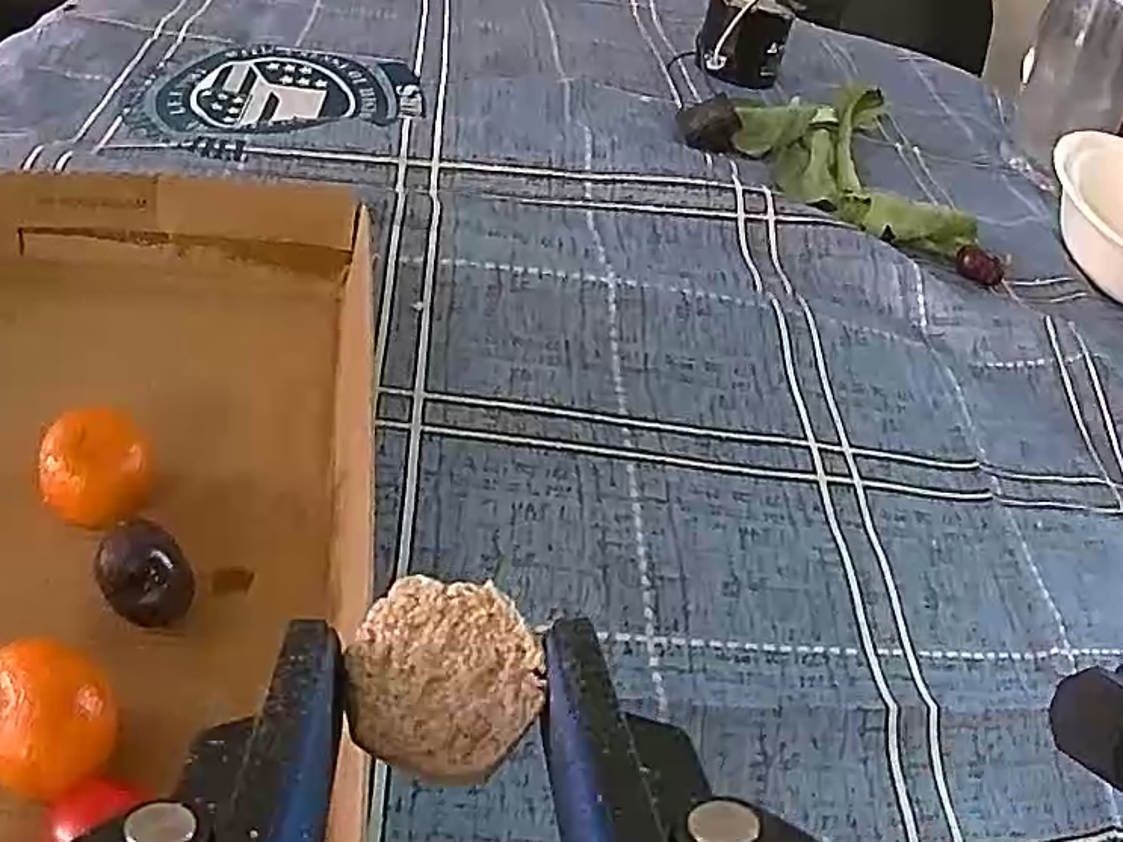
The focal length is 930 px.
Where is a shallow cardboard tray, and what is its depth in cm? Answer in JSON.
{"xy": [351, 446], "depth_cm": 25.1}
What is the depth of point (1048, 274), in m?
0.439
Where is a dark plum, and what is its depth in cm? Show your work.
Location: (145, 575)
Edges: (118, 524), (170, 628)
Size in pixels = sqrt((170 - 118)^2 + (628 - 524)^2) = 116 px
Actual size ≈ 2.8 cm
Distance from the camera = focal length * actual size / size in pixels = 930 * 2.8 / 116 = 22.4 cm
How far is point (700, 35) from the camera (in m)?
0.570
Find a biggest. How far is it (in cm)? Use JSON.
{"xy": [40, 718], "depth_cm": 17.2}
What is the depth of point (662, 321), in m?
0.346
